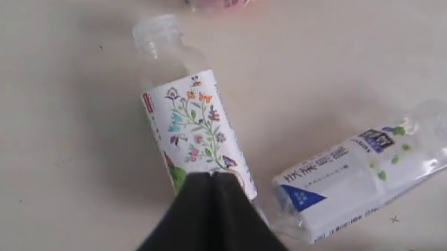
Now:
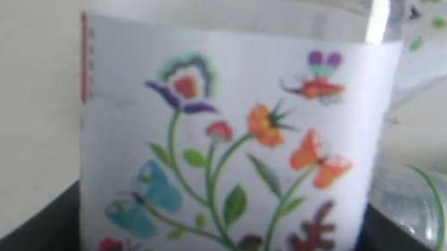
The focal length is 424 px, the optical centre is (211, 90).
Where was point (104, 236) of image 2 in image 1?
moved
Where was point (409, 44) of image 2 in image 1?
[391, 161]
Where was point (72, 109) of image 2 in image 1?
hidden
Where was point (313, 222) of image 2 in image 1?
moved
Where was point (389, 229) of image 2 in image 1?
on the gripper
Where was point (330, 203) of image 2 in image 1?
moved
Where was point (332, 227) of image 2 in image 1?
moved
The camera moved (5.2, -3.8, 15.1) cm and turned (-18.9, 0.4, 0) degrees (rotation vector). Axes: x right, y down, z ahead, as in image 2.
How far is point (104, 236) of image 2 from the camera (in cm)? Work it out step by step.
Same point in image 1: it moved, so can't triangulate
Depth ~ 7.6 cm
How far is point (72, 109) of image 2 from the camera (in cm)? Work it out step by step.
Same point in image 1: hidden, so can't triangulate
Depth ~ 25.0 cm
